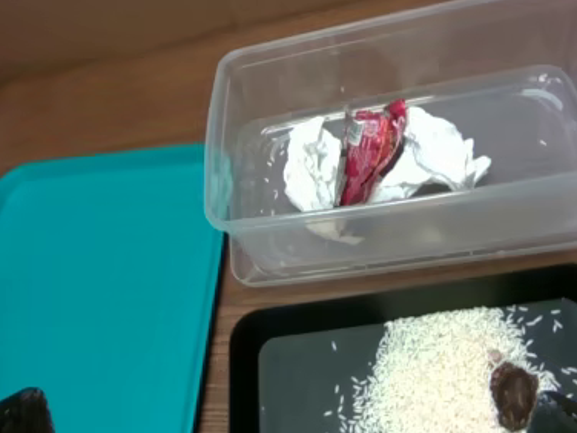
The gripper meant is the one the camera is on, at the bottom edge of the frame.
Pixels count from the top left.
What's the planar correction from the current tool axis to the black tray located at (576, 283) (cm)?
right: 20.3; down: 10.6
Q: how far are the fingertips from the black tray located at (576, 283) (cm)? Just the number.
32.8
